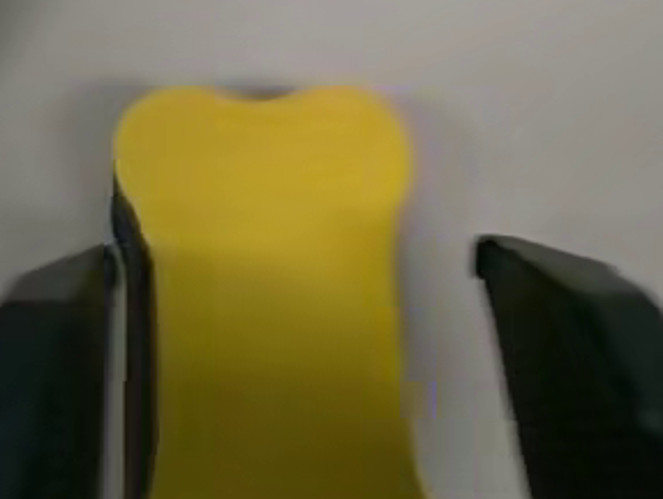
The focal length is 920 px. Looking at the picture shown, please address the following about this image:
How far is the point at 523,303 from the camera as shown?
97mm

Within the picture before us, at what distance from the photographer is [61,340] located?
76 mm

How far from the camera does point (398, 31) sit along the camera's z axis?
13.4 cm

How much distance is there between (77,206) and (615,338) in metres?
0.074

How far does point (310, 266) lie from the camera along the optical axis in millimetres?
107

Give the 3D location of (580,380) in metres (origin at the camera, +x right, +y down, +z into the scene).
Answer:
(0.021, 0.011, 0.083)

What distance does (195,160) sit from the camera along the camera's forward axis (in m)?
0.108

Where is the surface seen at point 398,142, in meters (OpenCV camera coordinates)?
(0.008, -0.014, 0.118)

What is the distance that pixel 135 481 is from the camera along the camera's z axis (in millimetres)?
108

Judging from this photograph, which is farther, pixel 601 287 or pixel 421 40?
pixel 421 40

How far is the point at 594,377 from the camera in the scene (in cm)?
8.0

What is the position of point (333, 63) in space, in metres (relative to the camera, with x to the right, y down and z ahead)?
(0.000, -0.027, 0.131)

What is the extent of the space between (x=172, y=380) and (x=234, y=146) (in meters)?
0.030

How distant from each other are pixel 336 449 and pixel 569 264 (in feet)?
0.105

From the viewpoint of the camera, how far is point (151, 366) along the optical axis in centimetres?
10.4

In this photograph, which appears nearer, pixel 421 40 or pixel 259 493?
pixel 259 493

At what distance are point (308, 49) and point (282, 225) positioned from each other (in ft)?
0.114

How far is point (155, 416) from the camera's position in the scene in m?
0.103

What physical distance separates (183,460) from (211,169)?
34mm

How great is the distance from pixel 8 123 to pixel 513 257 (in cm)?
7.1
